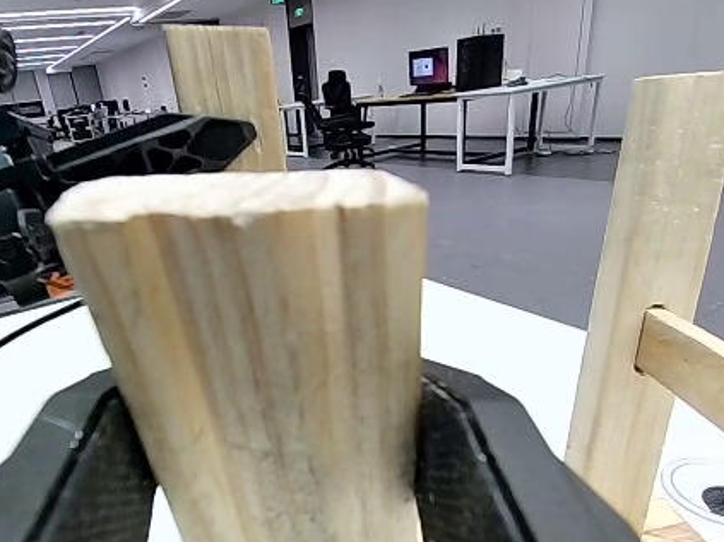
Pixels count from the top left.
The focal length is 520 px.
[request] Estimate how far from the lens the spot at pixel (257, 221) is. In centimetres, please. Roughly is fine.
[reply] Roughly 7 cm.
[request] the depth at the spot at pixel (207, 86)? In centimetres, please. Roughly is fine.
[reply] Somewhere near 18 cm.
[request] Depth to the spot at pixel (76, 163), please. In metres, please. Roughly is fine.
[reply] Somewhere near 0.17 m.
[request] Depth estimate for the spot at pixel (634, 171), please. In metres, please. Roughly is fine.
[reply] 0.21 m from the camera.
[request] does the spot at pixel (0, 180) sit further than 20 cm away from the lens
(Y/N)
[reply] N
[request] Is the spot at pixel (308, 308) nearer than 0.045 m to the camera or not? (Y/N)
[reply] N
